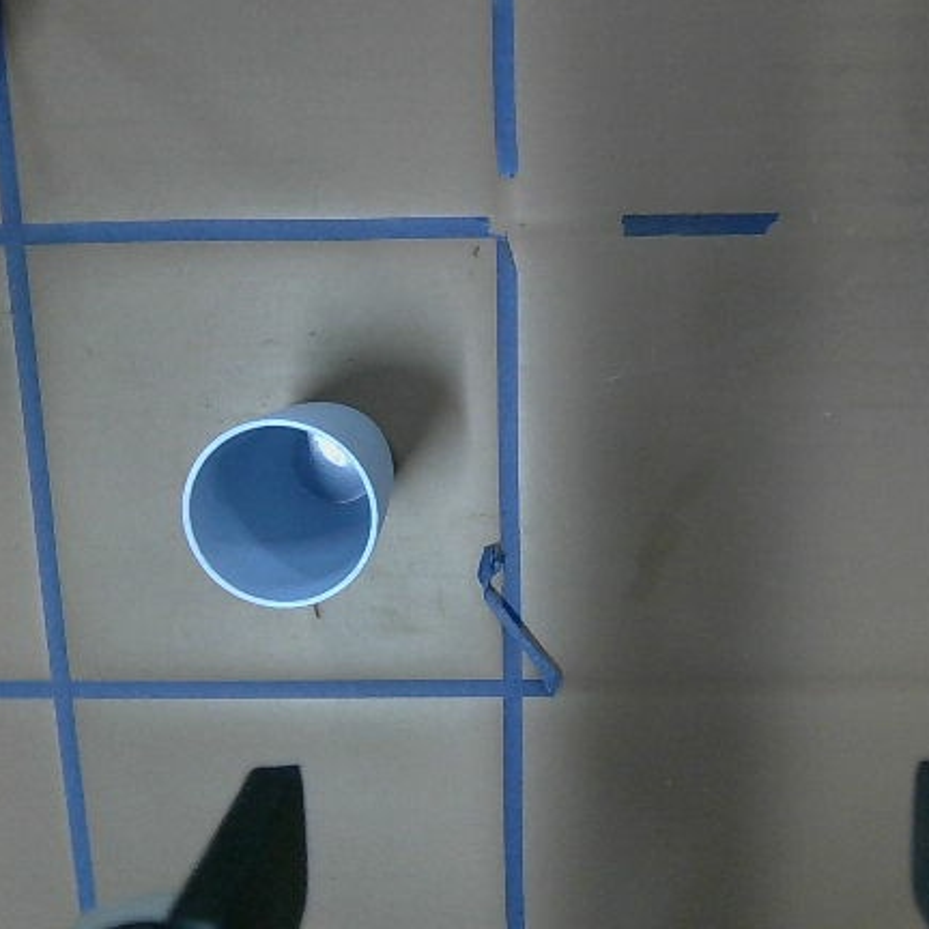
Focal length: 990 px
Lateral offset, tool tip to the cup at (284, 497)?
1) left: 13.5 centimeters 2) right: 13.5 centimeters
1

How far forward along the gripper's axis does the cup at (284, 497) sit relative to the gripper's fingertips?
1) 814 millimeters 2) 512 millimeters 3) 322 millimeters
3

